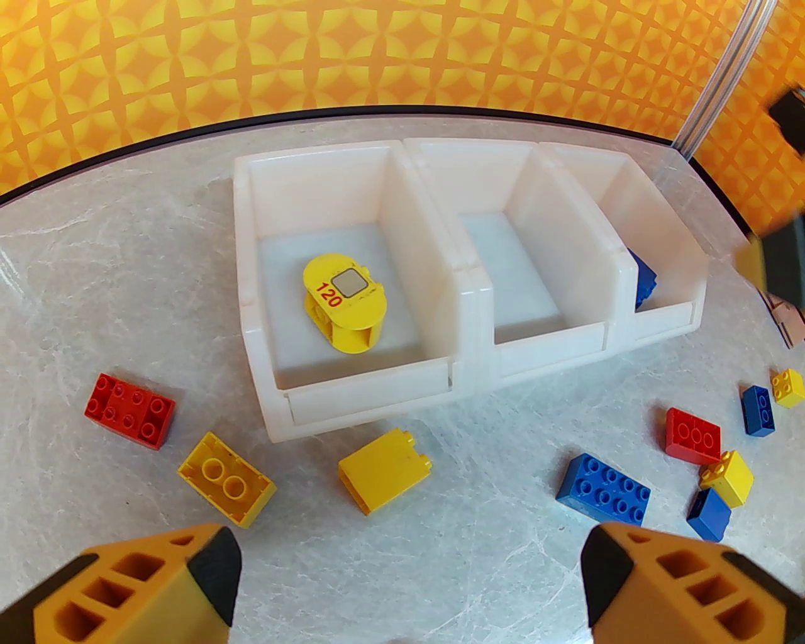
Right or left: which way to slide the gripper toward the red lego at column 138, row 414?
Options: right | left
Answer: left
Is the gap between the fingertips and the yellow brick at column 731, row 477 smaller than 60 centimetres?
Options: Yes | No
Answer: Yes
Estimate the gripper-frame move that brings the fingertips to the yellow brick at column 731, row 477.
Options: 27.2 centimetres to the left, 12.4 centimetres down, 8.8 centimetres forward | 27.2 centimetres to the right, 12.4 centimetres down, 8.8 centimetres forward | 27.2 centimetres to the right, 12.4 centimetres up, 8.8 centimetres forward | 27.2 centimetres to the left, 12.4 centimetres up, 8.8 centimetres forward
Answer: 27.2 centimetres to the right, 12.4 centimetres down, 8.8 centimetres forward
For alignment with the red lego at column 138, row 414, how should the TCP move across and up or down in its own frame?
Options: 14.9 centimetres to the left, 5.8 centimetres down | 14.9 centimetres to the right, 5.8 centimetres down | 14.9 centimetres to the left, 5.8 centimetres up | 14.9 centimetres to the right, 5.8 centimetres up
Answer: 14.9 centimetres to the left, 5.8 centimetres down
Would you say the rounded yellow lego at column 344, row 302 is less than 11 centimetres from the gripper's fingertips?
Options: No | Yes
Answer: No
